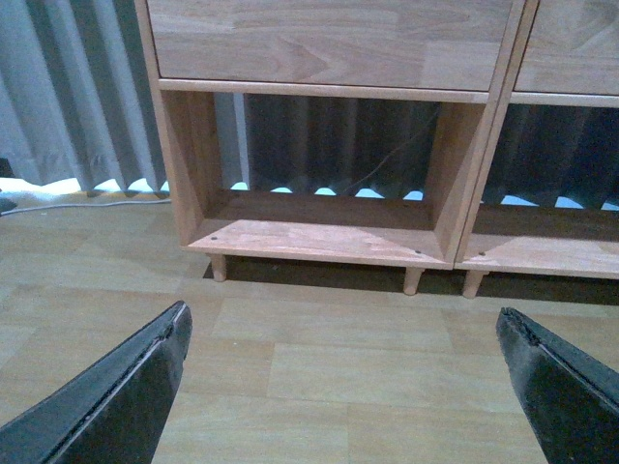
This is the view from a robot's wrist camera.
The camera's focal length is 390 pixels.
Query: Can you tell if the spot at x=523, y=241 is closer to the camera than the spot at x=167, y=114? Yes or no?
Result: No.
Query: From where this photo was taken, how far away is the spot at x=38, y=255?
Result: 103.8 centimeters.
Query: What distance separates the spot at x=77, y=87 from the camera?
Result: 107.2 centimeters.
